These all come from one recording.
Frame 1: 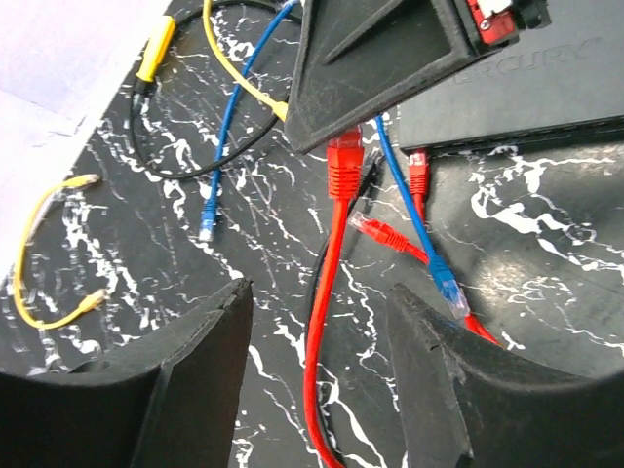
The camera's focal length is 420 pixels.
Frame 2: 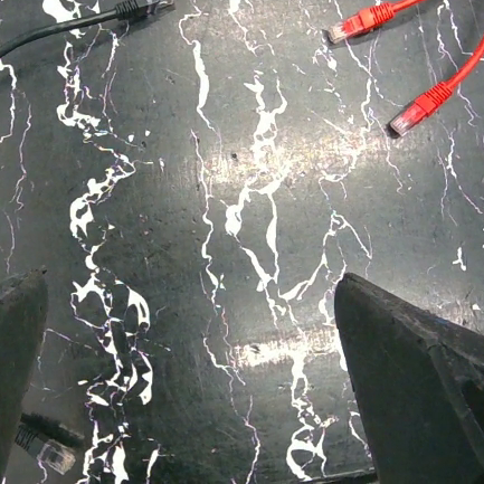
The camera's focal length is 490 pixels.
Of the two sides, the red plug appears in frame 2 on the right.
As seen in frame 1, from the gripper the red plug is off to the right.
